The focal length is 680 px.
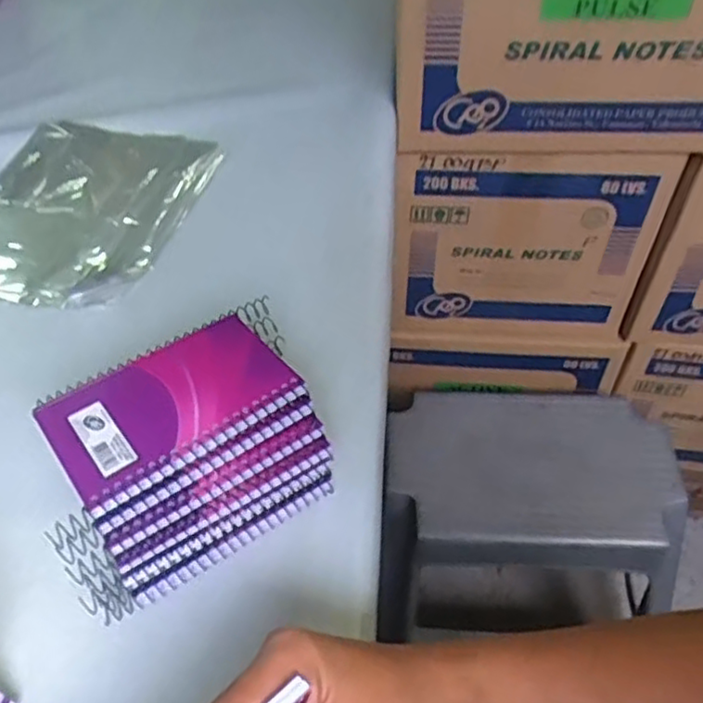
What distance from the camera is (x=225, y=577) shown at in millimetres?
371

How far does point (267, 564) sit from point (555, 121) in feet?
1.90

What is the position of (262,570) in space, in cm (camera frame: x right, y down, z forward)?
(-5.0, 12.3, 37.6)

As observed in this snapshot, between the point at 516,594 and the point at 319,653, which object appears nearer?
the point at 319,653

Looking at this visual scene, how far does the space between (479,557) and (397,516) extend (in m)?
0.12

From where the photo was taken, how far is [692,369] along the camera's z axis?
98.6 centimetres

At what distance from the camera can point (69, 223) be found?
0.61 meters

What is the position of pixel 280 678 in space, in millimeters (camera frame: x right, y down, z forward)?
(-28, 131, 267)

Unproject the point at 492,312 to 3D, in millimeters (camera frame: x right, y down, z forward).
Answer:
(198, -54, 957)

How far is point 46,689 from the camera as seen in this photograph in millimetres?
336

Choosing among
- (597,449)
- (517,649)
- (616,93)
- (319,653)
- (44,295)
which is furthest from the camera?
(597,449)

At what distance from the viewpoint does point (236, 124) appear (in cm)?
79.6

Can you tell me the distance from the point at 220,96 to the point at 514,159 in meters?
0.37

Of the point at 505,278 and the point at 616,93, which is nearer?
the point at 616,93

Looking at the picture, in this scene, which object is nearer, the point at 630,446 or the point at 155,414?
the point at 155,414

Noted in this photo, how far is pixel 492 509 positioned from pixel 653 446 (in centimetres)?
24.5

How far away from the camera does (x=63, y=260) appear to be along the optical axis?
575 millimetres

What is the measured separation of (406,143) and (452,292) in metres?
0.24

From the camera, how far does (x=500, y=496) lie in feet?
2.84

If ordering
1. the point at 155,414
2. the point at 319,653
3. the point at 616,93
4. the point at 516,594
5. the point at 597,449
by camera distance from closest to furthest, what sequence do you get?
the point at 319,653, the point at 155,414, the point at 616,93, the point at 597,449, the point at 516,594

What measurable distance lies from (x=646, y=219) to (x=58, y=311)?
663 mm

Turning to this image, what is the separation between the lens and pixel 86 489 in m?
0.34

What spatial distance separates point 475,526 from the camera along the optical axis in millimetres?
848
